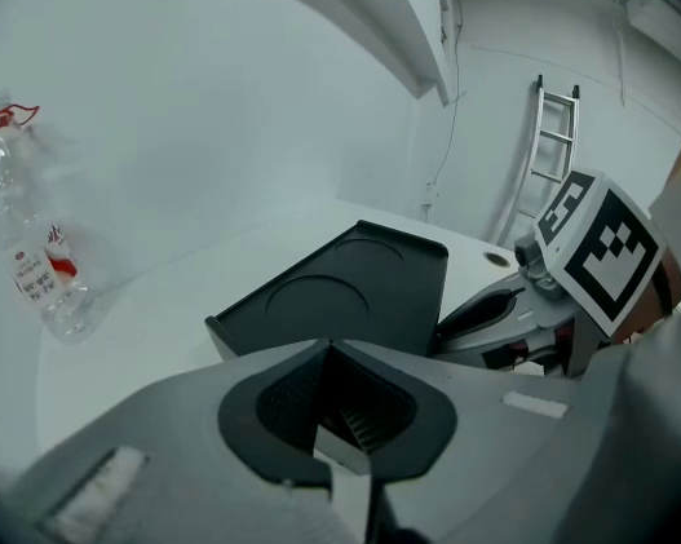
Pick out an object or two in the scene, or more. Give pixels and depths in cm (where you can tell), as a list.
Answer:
- box (350, 288): 17.9 cm
- ladder (552, 159)

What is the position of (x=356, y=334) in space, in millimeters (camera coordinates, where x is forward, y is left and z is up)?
(144, -12, -46)

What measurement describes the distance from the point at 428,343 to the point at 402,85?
113.9cm

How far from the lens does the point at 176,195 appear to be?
0.240 meters

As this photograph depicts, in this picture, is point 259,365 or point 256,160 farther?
point 256,160

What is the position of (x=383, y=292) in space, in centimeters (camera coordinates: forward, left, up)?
(17.9, -3.9, -1.9)

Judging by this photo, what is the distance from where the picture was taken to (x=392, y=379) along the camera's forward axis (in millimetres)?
69

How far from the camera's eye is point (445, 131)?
1.295m

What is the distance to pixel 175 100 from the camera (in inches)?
6.38

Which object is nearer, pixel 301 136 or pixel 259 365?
pixel 259 365

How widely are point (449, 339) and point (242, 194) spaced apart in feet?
1.349

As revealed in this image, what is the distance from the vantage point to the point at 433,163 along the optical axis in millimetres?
1443

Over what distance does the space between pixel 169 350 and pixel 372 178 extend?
2.916ft

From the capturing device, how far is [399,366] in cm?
7.8

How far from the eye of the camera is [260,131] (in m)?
0.311

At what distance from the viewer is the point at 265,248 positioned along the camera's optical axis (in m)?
0.347

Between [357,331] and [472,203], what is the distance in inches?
77.31

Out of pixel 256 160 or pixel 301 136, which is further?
pixel 301 136
